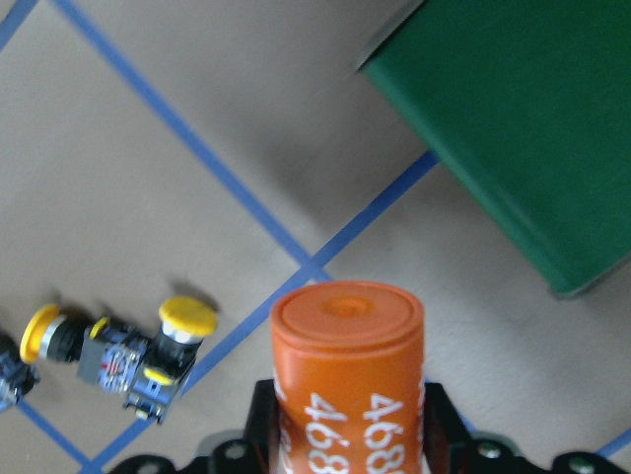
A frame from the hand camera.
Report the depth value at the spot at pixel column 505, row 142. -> ~20.6cm
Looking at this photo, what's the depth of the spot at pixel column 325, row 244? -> ~29.7cm
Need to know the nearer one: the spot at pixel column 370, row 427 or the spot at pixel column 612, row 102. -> The spot at pixel column 370, row 427
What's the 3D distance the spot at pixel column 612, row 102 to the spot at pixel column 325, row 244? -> ~17.1cm
